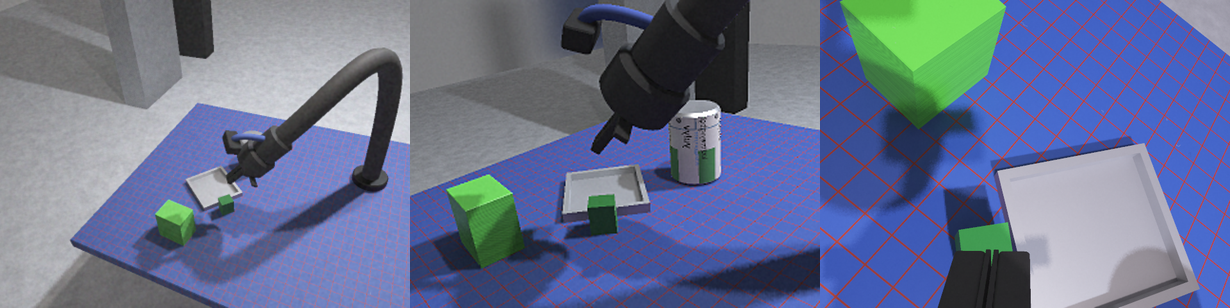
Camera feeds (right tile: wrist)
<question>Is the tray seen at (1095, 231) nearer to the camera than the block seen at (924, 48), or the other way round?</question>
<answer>The block.</answer>
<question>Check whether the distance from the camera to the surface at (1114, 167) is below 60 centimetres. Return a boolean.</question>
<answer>True</answer>
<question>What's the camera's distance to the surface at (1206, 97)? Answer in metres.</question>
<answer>0.326 metres.</answer>
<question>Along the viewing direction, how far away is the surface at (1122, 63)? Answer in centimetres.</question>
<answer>31.3 centimetres.</answer>
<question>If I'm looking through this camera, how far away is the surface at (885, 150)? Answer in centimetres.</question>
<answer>22.9 centimetres.</answer>
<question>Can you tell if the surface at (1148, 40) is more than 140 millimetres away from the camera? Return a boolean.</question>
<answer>True</answer>
